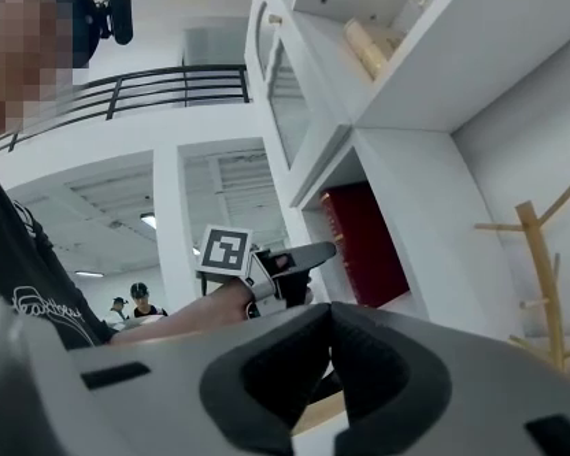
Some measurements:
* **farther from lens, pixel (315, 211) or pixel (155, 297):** Pixel (155, 297).
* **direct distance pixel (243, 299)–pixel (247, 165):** 2456 mm.
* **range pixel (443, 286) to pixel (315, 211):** 326 mm.
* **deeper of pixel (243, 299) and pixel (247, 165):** Pixel (247, 165).
